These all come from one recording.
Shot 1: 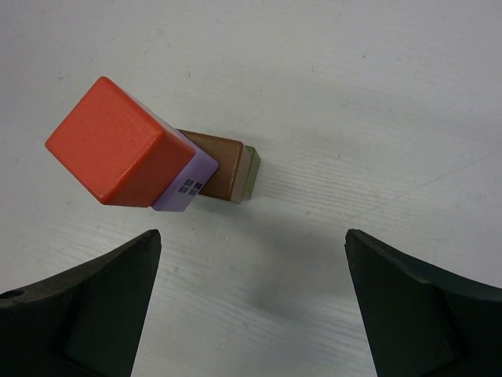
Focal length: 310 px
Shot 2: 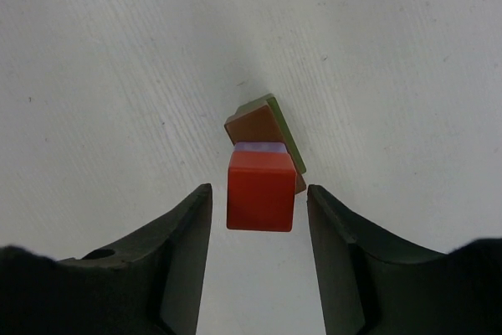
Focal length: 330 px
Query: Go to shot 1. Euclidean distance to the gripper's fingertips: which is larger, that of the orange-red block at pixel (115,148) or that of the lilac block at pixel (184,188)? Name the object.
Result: The orange-red block.
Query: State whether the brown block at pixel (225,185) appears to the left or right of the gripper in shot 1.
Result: Left.
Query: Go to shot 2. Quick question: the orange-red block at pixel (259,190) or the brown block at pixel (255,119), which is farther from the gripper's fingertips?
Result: The brown block.
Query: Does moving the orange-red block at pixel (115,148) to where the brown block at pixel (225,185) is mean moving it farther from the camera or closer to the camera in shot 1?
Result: Farther.
